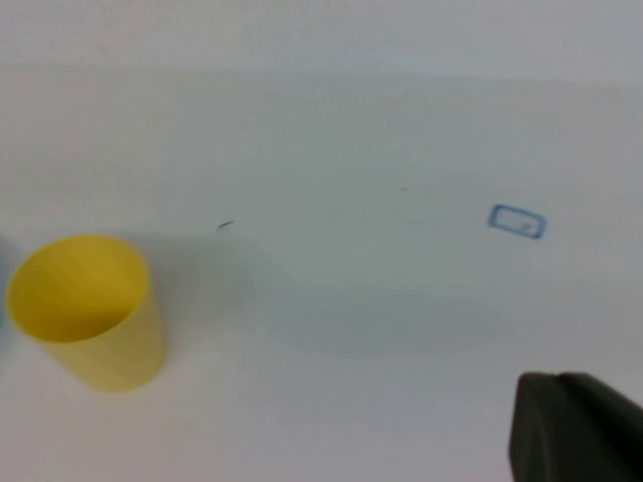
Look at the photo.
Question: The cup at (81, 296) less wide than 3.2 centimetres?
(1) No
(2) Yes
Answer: 1

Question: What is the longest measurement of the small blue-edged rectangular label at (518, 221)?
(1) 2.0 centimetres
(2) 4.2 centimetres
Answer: 2

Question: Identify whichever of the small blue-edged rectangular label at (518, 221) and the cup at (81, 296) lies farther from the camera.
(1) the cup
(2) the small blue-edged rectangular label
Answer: 2

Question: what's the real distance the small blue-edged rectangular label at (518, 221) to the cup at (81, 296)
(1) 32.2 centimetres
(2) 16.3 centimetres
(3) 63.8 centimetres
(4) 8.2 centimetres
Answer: 1

